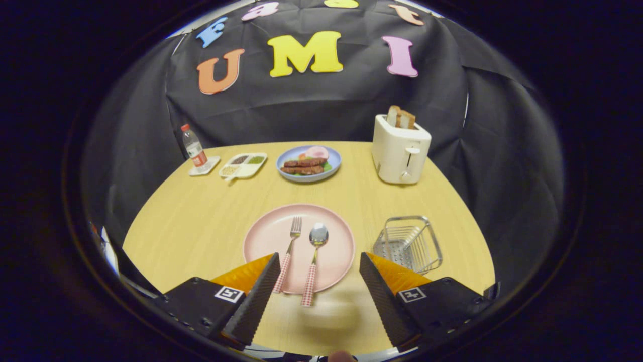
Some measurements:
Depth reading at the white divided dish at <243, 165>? 50.3 cm
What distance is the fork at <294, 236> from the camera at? 29.0 cm
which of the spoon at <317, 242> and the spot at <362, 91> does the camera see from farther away the spot at <362, 91>
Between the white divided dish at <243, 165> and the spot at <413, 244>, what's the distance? 55.3 cm
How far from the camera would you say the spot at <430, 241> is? 26.0 cm
